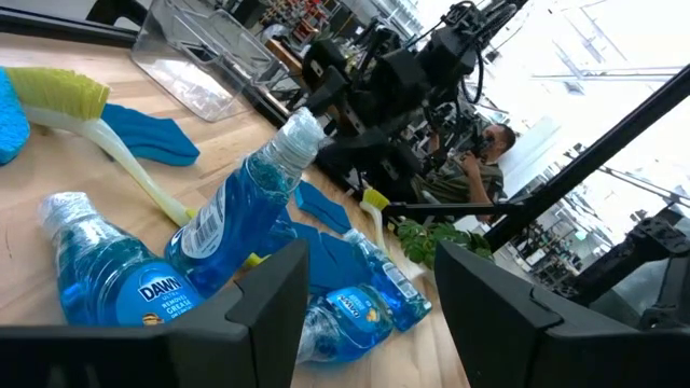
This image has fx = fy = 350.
From fingertips to the yellow-green dish brush @ x=63, y=98, what's the distance? Use centimetres. 32.0 centimetres
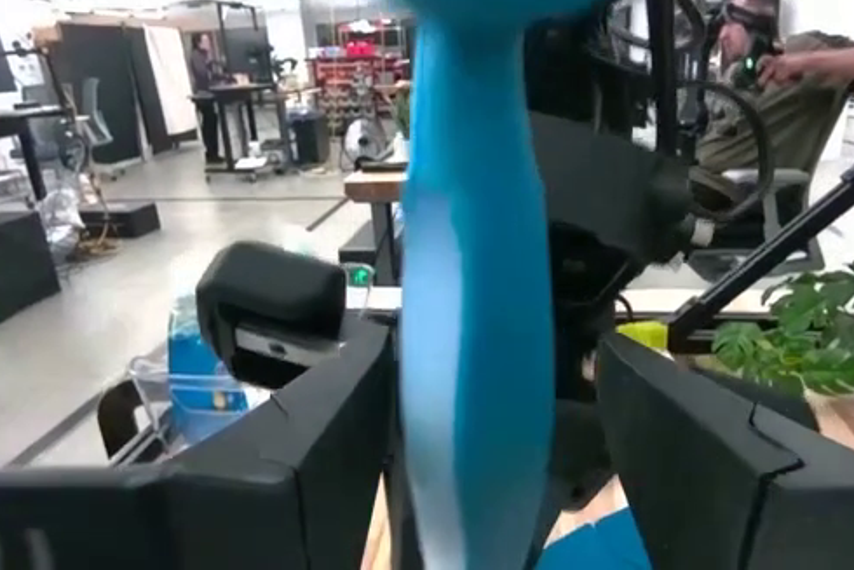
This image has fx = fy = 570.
From fingertips to the blue brush handle @ x=476, y=316, what's the distance? Use centimetres. 3.3 centimetres
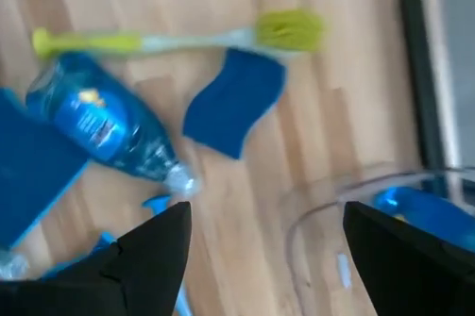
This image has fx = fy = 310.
From fingertips to the yellow-green dish brush @ x=285, y=33, what's the distance? Use centimetres. 22.2 centimetres
